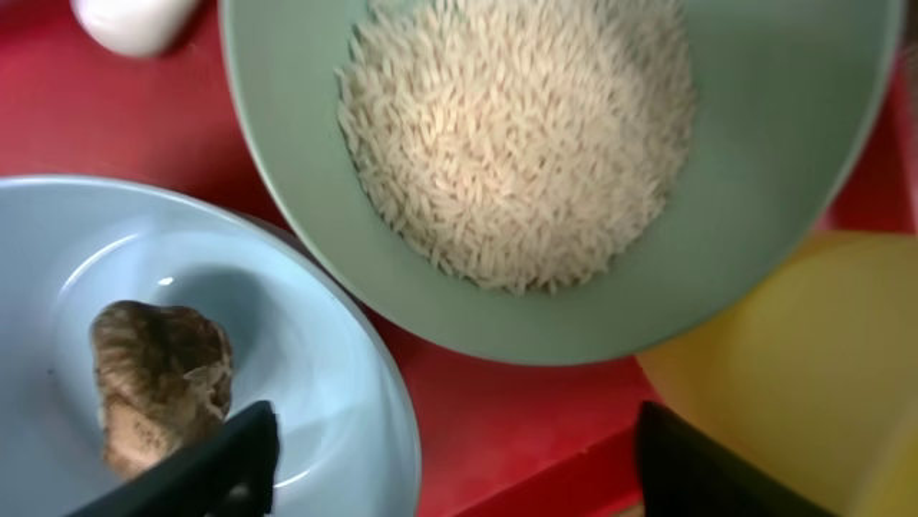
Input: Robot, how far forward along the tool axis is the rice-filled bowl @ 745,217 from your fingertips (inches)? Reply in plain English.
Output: The along-axis distance from the fingertips to the rice-filled bowl @ 745,217 works out to 1.0 in.
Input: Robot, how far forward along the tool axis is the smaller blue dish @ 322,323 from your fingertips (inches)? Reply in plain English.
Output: The along-axis distance from the fingertips to the smaller blue dish @ 322,323 works out to 1.5 in.
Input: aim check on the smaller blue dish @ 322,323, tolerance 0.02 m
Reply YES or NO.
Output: NO
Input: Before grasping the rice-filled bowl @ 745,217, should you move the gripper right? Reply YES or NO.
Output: YES
